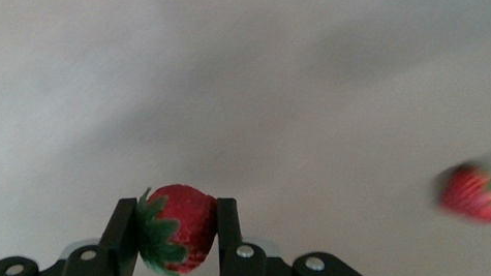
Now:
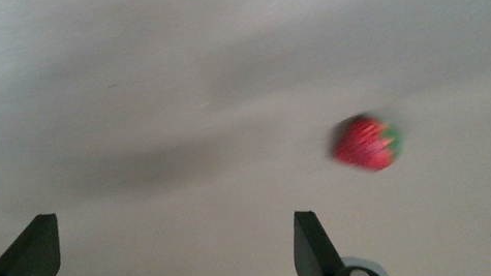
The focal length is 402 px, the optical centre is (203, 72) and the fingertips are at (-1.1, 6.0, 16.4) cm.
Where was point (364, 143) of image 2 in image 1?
[469, 195]
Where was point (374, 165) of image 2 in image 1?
[484, 217]
